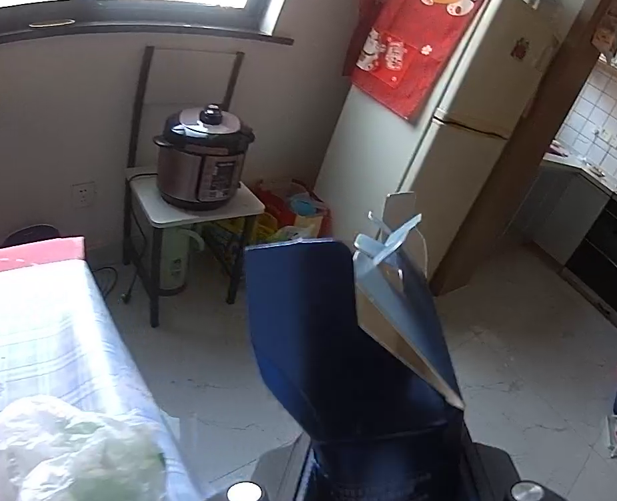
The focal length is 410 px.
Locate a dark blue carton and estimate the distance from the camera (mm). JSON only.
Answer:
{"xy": [358, 395], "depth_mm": 76}

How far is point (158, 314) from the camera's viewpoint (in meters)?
1.347

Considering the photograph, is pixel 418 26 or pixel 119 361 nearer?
pixel 119 361

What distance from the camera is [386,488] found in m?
0.077

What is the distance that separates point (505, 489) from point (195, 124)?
1.182 m

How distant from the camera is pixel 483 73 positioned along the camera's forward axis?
1.171 m

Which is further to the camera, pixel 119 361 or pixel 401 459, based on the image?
pixel 119 361

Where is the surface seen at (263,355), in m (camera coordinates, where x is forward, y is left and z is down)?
(0.078, 0.009, 0.020)

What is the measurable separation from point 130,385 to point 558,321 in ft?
8.178

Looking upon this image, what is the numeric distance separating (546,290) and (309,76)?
2.045 meters

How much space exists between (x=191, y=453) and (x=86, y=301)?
76.7 cm

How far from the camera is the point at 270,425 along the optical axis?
1167mm

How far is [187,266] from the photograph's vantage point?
1.504 meters

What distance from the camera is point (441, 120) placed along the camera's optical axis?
1.235 m

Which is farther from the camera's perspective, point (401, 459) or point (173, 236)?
point (173, 236)

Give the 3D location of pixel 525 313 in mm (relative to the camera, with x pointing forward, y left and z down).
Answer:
(2096, -1231, 339)

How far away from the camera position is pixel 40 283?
1.465 ft

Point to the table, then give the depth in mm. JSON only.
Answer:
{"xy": [51, 315], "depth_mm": 413}

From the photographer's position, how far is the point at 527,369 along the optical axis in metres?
1.696
